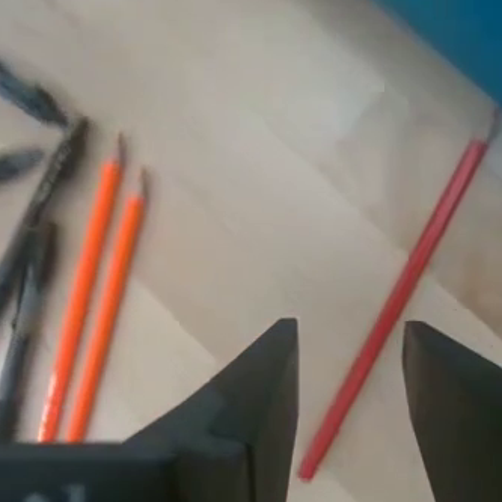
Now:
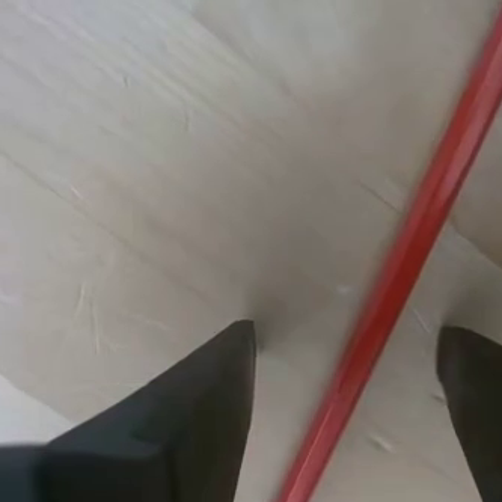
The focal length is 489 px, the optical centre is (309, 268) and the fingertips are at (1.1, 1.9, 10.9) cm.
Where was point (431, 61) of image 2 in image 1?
[423, 196]
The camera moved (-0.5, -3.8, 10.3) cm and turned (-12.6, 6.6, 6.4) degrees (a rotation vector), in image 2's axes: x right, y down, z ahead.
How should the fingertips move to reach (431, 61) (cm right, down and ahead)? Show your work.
Match in image 1: (423, 196)
Lens distortion: small
Corrected for the turn = (423, 196) rotated by (12.6, -6.6, -6.4) degrees = (355, 73)
Parallax in x = 355 − 431 = -76 px
Pixels from centre = 355 − 309 = 46 px
Depth = (focal length × move right − pixels from centre × move ahead) ÷ parallax = (489 × (-0.5) − 46 × 10.3) ÷ (-76) = (-244.5 − 473.8) ÷ (-76) = -718.3 ÷ (-76) = 9.5 cm
Right of the camera = (x − centre x) × depth ÷ focal length = (431 − 309) × 9.5 ÷ 489 = 2.4 cm
Down from the camera = (y − centre y) × depth ÷ focal length = (61 − 268) × 9.5 ÷ 489 = -4.0 cm
Offset = (right, down, depth) − fingertips = (2.4, -4.0, 9.5) − (1.1, 1.9, 10.9) = (1.3, -5.9, -1.4) cm
Between the fingers? no
